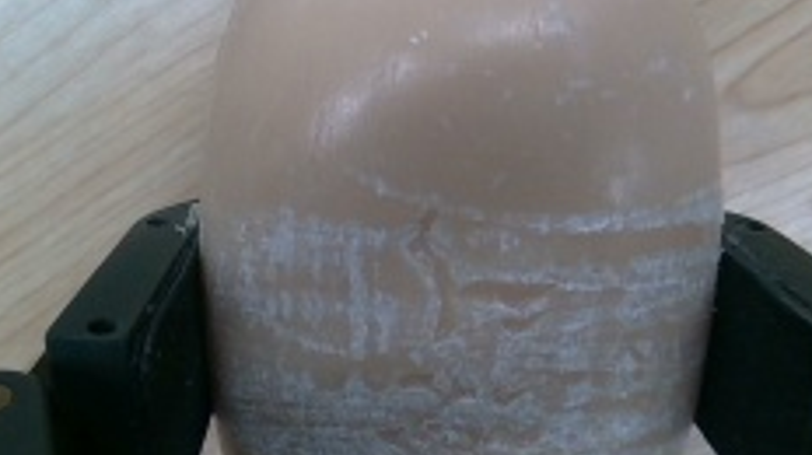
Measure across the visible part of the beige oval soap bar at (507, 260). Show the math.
Real size: about 5.4 cm
Opposite edges: (204, 260), (715, 260)
Size in pixels = 715 - 204 = 511 px
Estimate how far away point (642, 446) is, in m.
0.080
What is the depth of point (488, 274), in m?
0.073
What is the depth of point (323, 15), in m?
0.072
